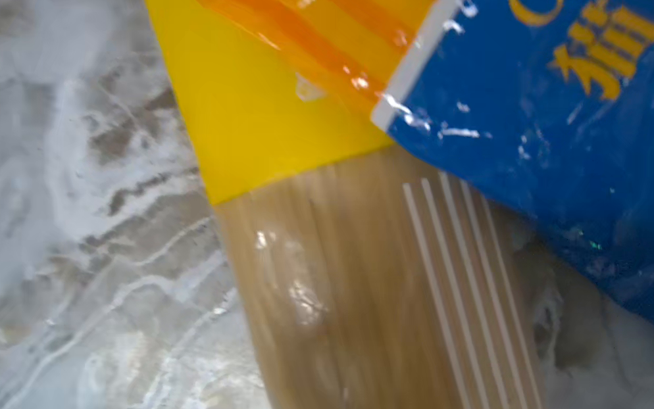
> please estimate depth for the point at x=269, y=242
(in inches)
about 5 in
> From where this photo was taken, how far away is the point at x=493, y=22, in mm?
about 97 mm
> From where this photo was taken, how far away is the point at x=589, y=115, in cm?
about 9 cm
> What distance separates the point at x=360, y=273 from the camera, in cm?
about 12 cm
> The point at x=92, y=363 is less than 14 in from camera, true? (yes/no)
yes
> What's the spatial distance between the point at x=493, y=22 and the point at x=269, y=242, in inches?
about 3 in
